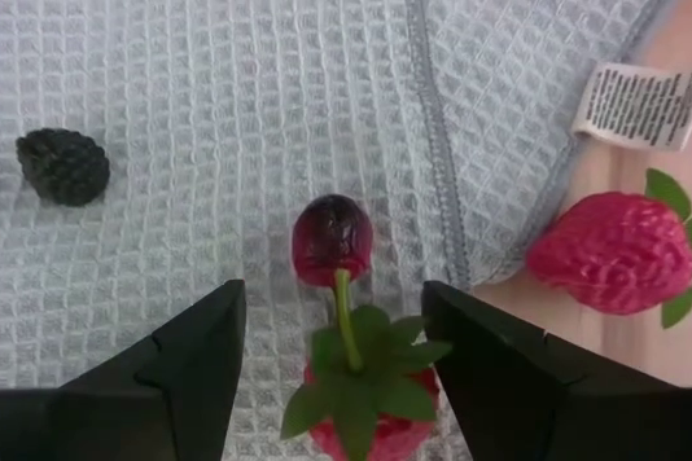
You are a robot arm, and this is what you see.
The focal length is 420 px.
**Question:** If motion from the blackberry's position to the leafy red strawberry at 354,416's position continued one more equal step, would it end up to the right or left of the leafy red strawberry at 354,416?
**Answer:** Right

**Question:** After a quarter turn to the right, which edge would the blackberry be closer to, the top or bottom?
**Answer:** Top

